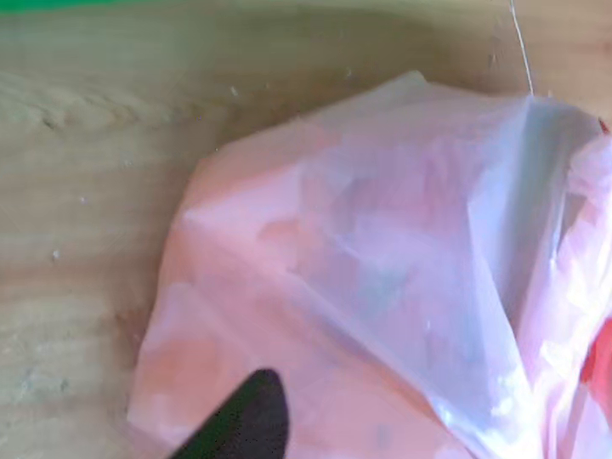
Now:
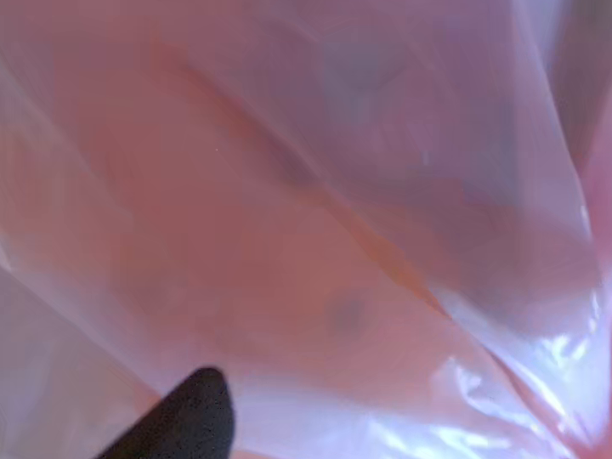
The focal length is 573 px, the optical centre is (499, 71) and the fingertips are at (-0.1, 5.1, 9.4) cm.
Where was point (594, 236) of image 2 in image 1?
[524, 366]
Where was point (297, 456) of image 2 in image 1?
out of view
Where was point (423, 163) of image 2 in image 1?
[427, 329]
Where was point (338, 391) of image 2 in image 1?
out of view
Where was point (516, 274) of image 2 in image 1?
[480, 394]
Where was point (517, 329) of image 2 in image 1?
[481, 427]
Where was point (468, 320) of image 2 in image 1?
[453, 424]
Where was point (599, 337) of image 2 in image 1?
[532, 431]
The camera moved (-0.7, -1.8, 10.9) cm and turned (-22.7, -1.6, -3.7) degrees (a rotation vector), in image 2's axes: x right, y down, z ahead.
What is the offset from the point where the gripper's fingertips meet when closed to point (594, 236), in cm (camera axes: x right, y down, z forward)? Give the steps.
Match in image 1: (524, 366)
Lens distortion: small, but non-square pixels can throw off triangulation
Estimated depth ≈ 11.6 cm
Right of the camera ≈ 1.9 cm
Down from the camera ≈ 3.1 cm
Offset = (right, down, depth) - fingertips = (1.9, 3.1, 11.6) - (-0.1, 5.1, 9.4) = (2.0, -2.0, 2.2) cm
Between the fingers? no
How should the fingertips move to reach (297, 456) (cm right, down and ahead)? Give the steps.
Match in image 1: out of view, so can't triangulate
Estimated depth ≈ 10.6 cm
Right of the camera ≈ -3.8 cm
Down from the camera ≈ 6.7 cm
Offset = (right, down, depth) - fingertips = (-3.8, 6.7, 10.6) - (-0.1, 5.1, 9.4) = (-3.7, 1.6, 1.2) cm
Between the fingers? no
